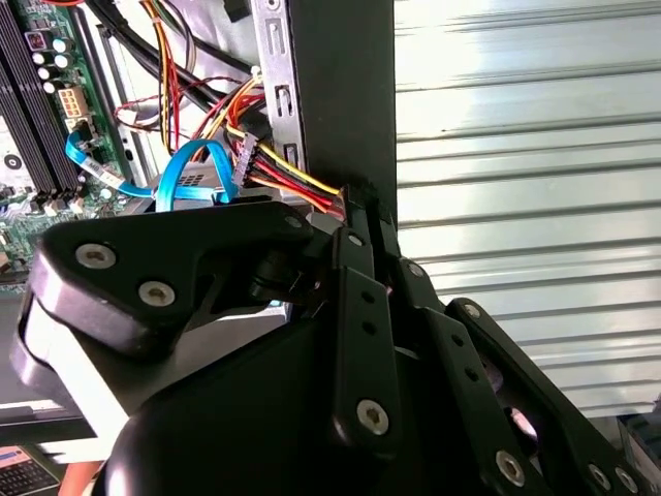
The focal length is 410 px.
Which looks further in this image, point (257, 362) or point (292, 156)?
point (292, 156)

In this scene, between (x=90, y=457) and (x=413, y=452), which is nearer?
(x=413, y=452)

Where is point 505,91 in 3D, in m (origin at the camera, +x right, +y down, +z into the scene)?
(0.139, -0.122, 0.319)

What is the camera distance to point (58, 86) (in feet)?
0.920

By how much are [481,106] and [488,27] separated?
5.7 cm

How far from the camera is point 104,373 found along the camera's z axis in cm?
6.5

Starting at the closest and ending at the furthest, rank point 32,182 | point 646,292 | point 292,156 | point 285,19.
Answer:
point 285,19 < point 292,156 < point 32,182 < point 646,292

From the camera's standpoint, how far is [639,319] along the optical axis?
0.438 meters

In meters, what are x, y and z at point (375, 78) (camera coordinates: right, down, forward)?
(0.017, -0.061, 0.147)

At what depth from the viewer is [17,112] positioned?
0.289 m

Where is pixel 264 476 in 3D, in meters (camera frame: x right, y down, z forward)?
(-0.009, 0.033, 0.057)

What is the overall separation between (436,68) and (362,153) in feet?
0.623

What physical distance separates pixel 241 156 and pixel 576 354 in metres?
0.465

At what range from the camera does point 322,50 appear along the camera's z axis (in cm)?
14.3

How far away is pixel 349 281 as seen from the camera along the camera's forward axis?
96mm

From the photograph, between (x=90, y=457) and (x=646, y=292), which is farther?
(x=90, y=457)

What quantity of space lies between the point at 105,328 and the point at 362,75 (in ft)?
0.395

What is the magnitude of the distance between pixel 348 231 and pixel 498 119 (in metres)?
0.262

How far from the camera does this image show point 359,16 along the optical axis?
0.452ft

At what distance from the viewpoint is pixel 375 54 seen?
0.470ft

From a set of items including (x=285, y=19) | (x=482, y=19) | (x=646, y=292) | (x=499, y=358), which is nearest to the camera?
(x=499, y=358)

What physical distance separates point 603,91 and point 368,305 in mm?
339

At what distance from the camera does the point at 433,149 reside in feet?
1.115
